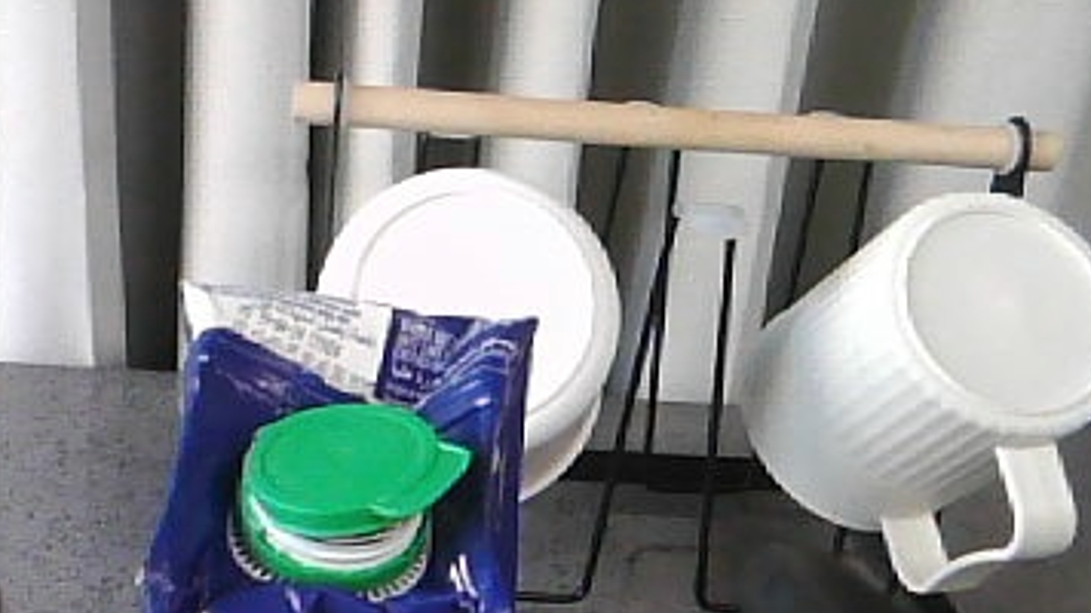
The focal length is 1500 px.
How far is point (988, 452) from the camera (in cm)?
42.2
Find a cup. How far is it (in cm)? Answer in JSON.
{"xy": [963, 341], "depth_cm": 42.3}
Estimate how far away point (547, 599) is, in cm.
51.5
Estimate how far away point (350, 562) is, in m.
0.222
